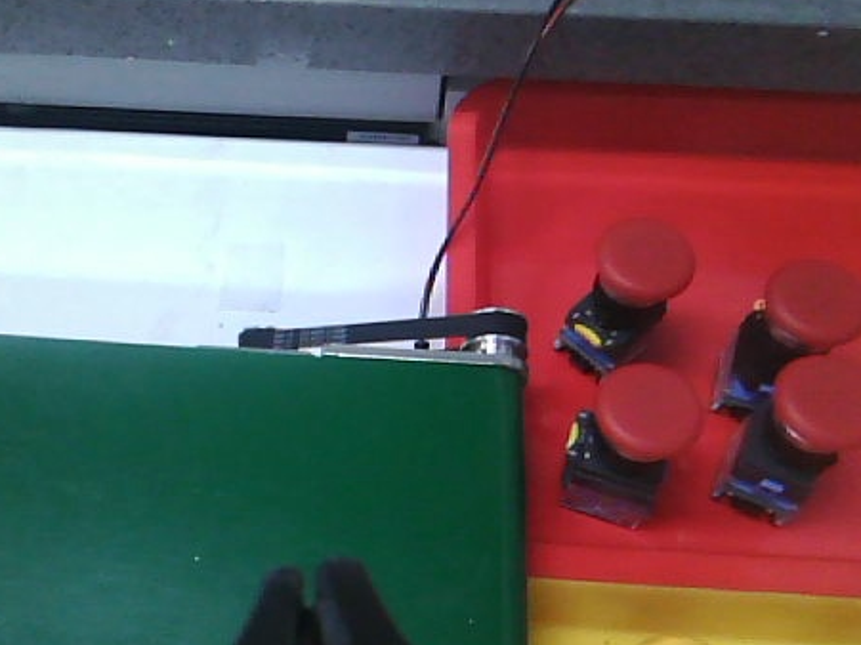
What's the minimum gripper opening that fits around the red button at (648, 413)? It's about 3.6 centimeters across.
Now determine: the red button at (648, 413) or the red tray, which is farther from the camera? The red tray is farther.
